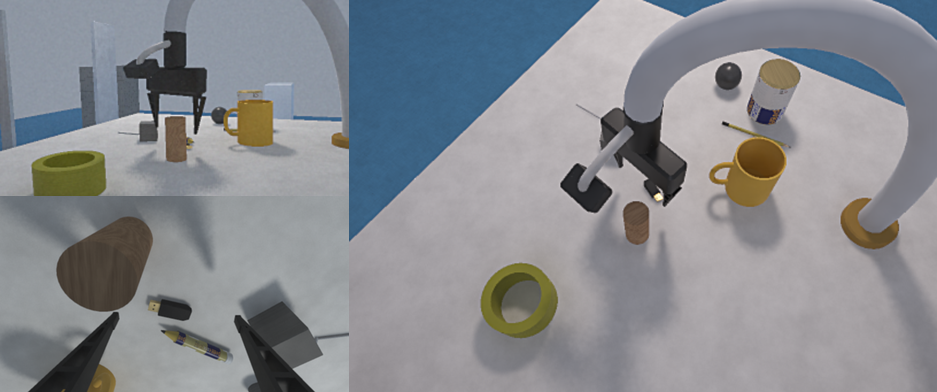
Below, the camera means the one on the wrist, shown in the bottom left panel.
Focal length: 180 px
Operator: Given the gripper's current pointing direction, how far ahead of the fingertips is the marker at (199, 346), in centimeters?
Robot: Roughly 3.3 cm
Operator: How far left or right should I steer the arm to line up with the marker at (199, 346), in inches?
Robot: 1.1 in right
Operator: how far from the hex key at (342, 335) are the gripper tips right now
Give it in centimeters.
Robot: Roughly 22.7 cm
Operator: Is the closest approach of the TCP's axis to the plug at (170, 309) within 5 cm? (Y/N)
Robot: Y
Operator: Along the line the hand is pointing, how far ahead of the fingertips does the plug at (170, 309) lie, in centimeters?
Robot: Roughly 3.3 cm
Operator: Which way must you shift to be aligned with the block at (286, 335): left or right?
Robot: Right
